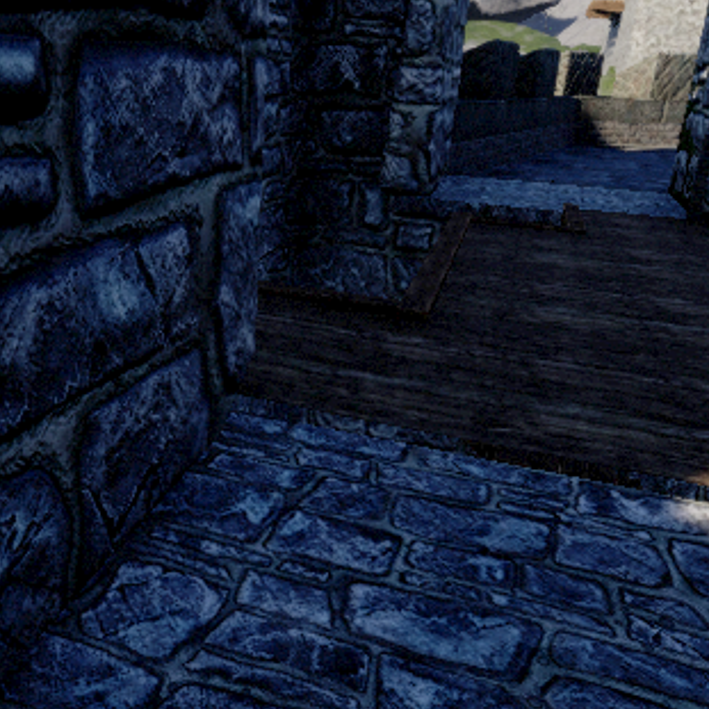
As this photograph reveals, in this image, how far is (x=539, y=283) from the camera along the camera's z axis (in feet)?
17.1

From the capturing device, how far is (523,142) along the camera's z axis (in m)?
13.3

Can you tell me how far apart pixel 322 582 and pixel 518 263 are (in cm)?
412

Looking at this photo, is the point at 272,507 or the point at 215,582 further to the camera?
the point at 272,507

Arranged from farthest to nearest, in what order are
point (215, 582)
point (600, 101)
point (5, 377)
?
point (600, 101), point (215, 582), point (5, 377)

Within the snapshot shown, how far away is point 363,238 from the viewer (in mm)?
8840

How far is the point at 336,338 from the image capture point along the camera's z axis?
3.87 meters

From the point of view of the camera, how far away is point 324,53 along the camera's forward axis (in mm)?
8126

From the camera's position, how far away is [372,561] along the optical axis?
2206 millimetres

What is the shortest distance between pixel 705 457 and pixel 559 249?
3.53 m

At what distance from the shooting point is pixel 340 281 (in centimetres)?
910

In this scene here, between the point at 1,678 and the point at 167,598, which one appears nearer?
the point at 1,678

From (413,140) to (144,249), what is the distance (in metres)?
6.58

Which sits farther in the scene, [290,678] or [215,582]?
[215,582]

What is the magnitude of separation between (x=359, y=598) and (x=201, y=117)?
1470 millimetres

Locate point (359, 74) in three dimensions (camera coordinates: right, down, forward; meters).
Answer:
(0.02, -3.21, 8.18)

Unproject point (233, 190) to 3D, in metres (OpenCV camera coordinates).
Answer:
(-0.43, -0.58, 2.51)

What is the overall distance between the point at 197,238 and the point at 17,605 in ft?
3.85

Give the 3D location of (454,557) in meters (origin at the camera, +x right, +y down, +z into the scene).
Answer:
(0.28, 0.60, 2.27)

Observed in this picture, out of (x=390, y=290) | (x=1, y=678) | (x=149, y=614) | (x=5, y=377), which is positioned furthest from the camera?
(x=390, y=290)

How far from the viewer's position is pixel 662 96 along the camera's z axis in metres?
17.9

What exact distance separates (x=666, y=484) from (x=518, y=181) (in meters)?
4.23

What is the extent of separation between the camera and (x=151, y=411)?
2155 mm
